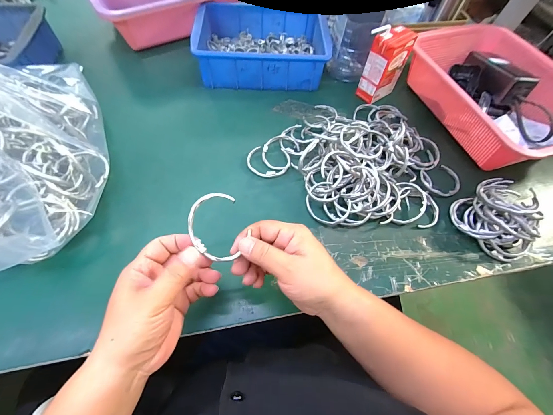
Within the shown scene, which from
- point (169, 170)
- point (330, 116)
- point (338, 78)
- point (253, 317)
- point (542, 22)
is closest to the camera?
point (253, 317)

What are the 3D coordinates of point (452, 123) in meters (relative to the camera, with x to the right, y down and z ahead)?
(0.302, -0.144, 0.441)

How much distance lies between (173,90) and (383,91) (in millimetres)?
393

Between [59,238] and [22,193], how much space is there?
6.9 centimetres

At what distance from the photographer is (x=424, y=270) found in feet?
1.110

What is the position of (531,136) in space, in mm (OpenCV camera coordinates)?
(416, -115, 419)

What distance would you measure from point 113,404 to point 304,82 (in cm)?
50.8

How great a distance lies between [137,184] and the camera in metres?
0.371

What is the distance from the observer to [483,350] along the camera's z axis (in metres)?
0.919

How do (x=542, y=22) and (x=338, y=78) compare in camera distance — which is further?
(x=542, y=22)

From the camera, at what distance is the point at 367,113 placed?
1.532 feet

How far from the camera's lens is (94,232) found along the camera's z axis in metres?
0.342

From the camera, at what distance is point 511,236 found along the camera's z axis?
1.109 feet

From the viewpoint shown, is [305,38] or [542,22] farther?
[542,22]

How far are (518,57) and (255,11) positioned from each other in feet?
1.647

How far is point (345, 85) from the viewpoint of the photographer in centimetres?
50.9

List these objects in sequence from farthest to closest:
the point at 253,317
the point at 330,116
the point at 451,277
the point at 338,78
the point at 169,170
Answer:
the point at 338,78 → the point at 330,116 → the point at 169,170 → the point at 451,277 → the point at 253,317

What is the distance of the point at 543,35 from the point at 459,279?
1553 millimetres

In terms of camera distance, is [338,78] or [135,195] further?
[338,78]

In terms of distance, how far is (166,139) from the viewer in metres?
0.408

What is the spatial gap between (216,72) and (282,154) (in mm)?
198

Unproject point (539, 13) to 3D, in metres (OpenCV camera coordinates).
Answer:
(1.224, -0.905, 1.197)

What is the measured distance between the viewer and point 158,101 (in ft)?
1.492
